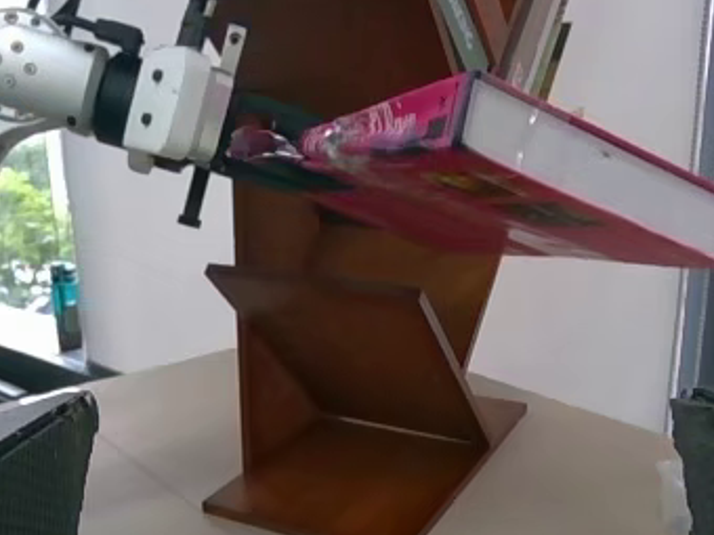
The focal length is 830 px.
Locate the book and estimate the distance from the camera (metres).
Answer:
[530,164], 0.274 metres

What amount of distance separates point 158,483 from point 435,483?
0.214 metres

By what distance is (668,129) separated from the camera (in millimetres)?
845

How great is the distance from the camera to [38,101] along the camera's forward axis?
415 mm

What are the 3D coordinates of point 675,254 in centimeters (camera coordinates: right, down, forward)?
(12.8, -0.4, 34.1)

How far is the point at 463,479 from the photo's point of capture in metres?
0.607

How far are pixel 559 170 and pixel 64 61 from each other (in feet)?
0.858

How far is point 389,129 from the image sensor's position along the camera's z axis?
0.985 ft

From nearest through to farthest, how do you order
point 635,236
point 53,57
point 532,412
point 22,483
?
point 22,483 < point 635,236 < point 53,57 < point 532,412

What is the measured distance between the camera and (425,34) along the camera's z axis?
1.562ft

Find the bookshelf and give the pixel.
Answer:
[353,382]

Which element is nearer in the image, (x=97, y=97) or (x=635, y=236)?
(x=635, y=236)

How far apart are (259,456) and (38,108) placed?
329 millimetres

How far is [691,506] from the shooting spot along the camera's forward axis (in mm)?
97

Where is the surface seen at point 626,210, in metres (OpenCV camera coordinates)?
(0.096, -0.020, 0.301)

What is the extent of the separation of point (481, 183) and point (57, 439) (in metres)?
0.238

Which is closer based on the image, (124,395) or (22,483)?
(22,483)

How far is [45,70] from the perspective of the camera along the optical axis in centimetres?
41.1

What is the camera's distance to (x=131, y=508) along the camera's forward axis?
58.6 centimetres
